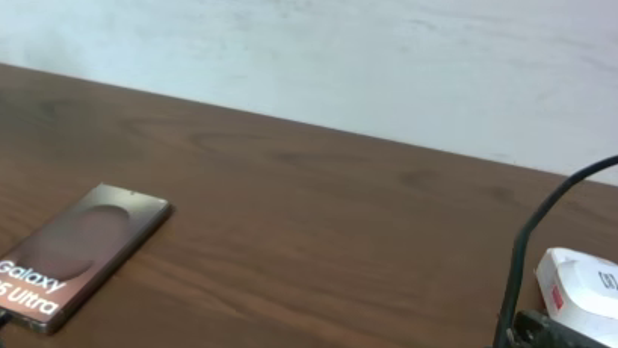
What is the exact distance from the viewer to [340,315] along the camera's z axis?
339mm

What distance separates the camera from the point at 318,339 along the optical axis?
1.040 ft

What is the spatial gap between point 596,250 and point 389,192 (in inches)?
7.08

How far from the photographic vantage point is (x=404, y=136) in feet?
2.06

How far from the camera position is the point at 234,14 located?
0.59 m

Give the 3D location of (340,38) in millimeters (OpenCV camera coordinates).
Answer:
(35, -156, 583)

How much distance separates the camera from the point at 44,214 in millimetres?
387

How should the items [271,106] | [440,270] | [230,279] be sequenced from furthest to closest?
[271,106]
[440,270]
[230,279]

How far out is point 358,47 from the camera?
23.04 inches

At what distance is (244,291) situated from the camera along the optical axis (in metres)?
0.35

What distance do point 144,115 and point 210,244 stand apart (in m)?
0.26

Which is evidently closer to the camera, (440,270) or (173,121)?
(440,270)

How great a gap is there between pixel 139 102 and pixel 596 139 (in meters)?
0.54

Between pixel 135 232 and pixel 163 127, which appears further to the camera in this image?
pixel 163 127

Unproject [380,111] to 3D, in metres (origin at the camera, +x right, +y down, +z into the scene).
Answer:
(0.084, -0.076, 0.618)

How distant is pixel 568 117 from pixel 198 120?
418 mm

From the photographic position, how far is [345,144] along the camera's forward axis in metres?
0.58

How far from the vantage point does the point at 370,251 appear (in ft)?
1.34

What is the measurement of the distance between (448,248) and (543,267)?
7.1cm

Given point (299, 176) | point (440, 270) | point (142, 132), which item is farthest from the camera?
point (142, 132)

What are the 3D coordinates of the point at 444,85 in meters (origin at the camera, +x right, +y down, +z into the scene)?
(0.153, -0.101, 0.591)

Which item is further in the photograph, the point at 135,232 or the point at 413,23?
the point at 413,23

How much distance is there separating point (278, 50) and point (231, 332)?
1.261 feet
